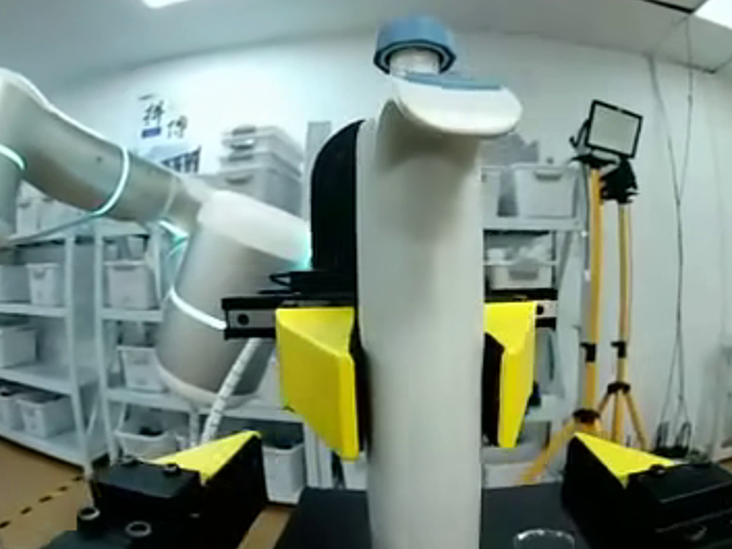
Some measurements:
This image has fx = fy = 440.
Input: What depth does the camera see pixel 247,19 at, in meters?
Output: 2.24 m
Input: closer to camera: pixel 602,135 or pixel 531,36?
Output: pixel 602,135
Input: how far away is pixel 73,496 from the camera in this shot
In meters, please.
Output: 1.71 m
